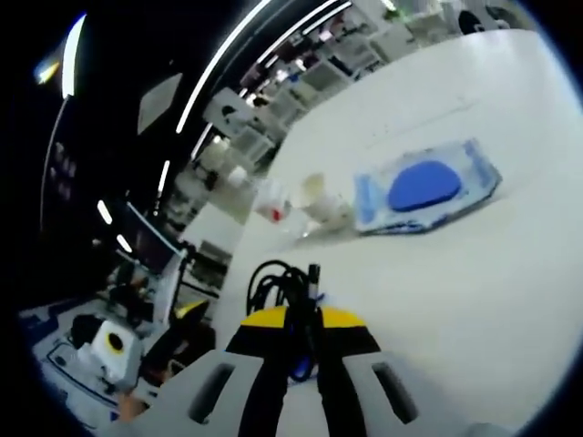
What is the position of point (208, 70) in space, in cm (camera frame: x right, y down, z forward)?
(-189.3, -310.0, 269.2)

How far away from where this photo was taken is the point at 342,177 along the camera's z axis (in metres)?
0.385

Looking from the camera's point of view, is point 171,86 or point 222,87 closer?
point 171,86

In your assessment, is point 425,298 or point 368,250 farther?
point 368,250

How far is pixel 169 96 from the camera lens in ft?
6.991

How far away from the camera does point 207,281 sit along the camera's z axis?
5.127 ft

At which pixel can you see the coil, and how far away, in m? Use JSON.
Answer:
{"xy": [284, 284], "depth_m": 0.136}

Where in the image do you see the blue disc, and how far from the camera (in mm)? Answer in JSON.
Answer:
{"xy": [425, 188], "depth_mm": 212}

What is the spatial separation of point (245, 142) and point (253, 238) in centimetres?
263.6

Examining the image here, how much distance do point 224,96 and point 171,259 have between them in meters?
5.331

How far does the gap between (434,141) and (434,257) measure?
0.668 feet

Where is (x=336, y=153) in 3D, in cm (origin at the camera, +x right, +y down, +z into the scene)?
(9.1, -17.3, 46.1)

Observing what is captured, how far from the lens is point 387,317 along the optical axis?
181 mm

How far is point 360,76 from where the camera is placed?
62.42 inches

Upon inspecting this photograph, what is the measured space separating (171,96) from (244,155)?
1789mm

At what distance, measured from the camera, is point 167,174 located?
4.463 m

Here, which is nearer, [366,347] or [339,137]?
[366,347]

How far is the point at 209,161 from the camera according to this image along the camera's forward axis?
4.770 m

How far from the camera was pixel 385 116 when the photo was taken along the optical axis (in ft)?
1.273
